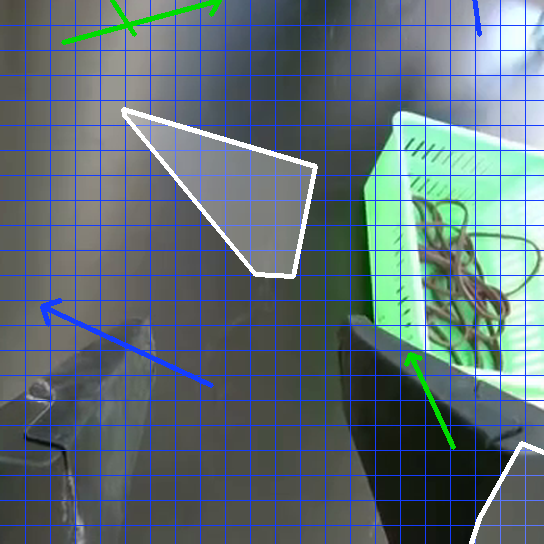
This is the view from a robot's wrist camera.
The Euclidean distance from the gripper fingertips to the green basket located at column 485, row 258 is 27 centimeters.
